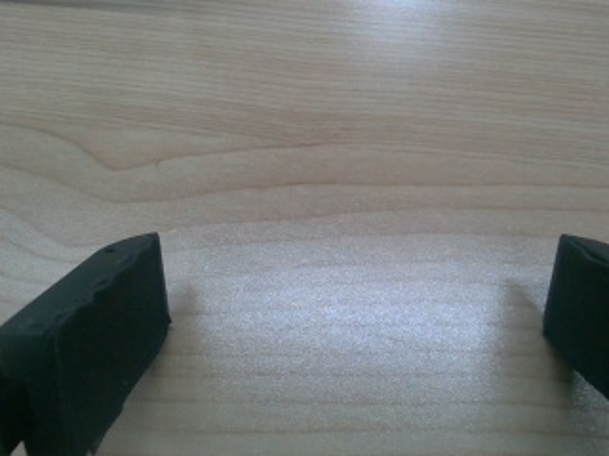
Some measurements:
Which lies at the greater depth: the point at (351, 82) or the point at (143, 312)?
the point at (351, 82)

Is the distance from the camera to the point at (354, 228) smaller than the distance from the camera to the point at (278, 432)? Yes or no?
no

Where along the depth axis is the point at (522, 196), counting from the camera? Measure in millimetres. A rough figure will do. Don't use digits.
one hundred twelve millimetres

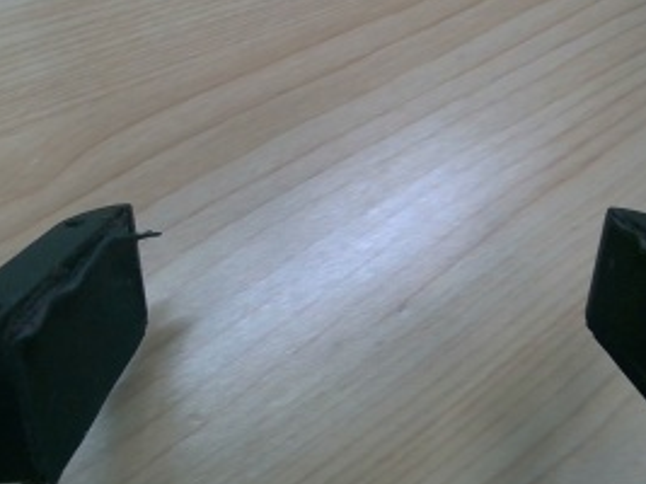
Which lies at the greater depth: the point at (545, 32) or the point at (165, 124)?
the point at (545, 32)

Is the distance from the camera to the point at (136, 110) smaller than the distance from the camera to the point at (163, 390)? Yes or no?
no

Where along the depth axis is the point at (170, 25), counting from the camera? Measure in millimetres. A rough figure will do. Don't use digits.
one hundred fifty-one millimetres

